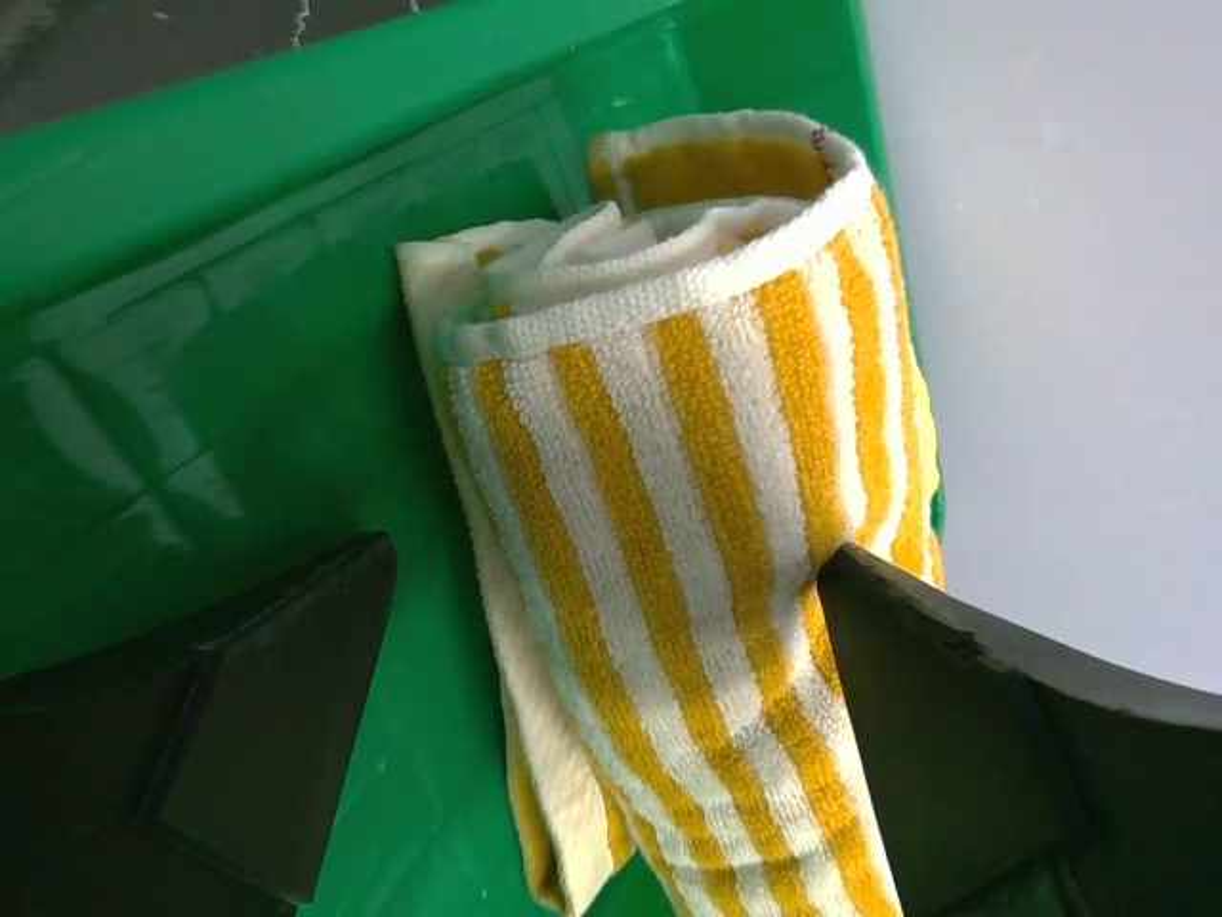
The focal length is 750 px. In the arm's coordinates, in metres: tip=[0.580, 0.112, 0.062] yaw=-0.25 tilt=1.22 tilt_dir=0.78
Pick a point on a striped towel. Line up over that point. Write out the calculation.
Striped towel: pixel (680, 400)
Going straight down, the gripper lands at: (604, 562)
Error right in the image: about -0.015 m, ignoring height (the point only appears right of the landing spot because of the viewpoint)
Error up in the image: about 0.029 m
Image right, in the arm's axes = (cos(yaw), sin(yaw)) = (cos(-0.25), sin(-0.25)) = (0.969, -0.247)
Image up, in the arm's axes = (-sin(yaw), cos(yaw)) = (0.247, 0.969)
Move = error right * image right + error up * image up = -0.015 * (0.969, -0.247) + 0.029 * (0.247, 0.969) = (-0.007, 0.032) m
Goal = tip + move = (0.580, 0.112) + (-0.007, 0.032) = (0.573, 0.144) m
Distance to move = sqrt((-0.007)^2 + 0.032^2) = 0.033 m
Already lined up (within 0.02 m)? 0.033 >= 0.02, so no
